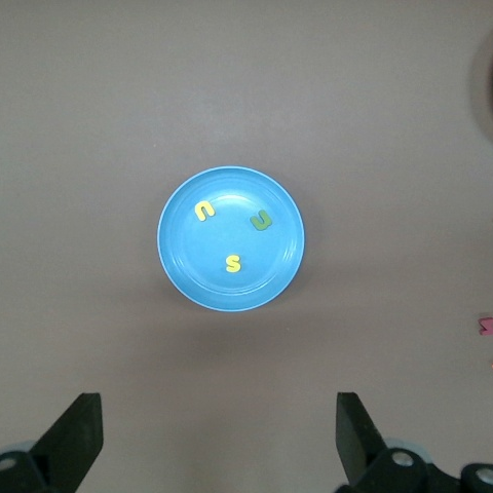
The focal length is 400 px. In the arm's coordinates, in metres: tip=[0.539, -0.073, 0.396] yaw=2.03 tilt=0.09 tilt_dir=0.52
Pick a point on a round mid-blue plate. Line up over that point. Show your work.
Round mid-blue plate: at (229, 226)
Spot straight below the gripper: (236, 244)
Gap right in the image ≈ -0.010 m
Gap up in the image ≈ 0.026 m
Image right, in the arm's axes = (cos(yaw), sin(yaw)) = (cos(2.03), sin(2.03)) = (-0.443, 0.896)
Image up, in the arm's axes = (-sin(yaw), cos(yaw)) = (-0.896, -0.443)
Move = gap right × image right + gap up × image up = -0.010 × (-0.443, 0.896) + 0.026 × (-0.896, -0.443) = (-0.019, -0.020) m
Goal = tip + move = (0.539, -0.073) + (-0.019, -0.020) = (0.520, -0.093) m
Distance to move = √((-0.019)² + (-0.020)²) = 0.028 m
Already lined up (within 0.02 m)? 0.028 ≥ 0.02, so no
